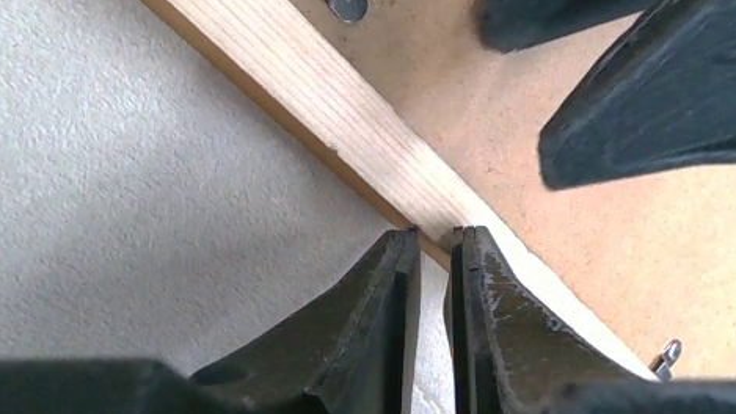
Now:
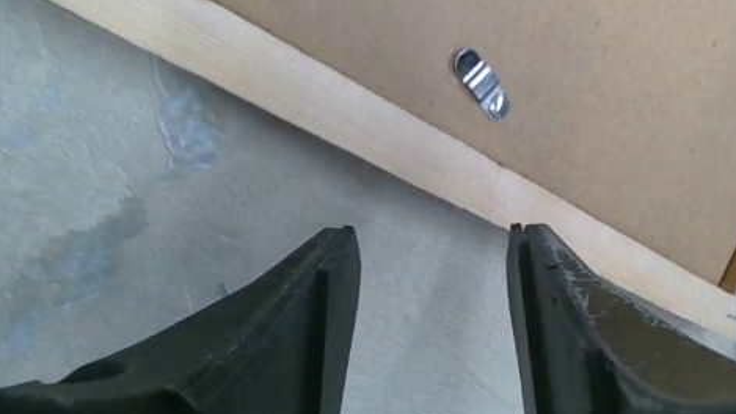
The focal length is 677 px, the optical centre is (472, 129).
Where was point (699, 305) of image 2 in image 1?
out of view
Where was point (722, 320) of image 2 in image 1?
out of view
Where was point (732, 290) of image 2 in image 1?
out of view
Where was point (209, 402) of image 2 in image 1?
on the gripper
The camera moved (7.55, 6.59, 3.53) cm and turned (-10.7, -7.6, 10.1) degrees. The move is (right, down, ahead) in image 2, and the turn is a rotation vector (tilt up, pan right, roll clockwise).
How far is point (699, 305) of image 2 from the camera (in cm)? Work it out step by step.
Same point in image 1: out of view, so can't triangulate
Estimated depth ≈ 22.5 cm
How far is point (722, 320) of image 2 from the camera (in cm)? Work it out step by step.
Same point in image 1: out of view, so can't triangulate
Estimated depth ≈ 23.3 cm
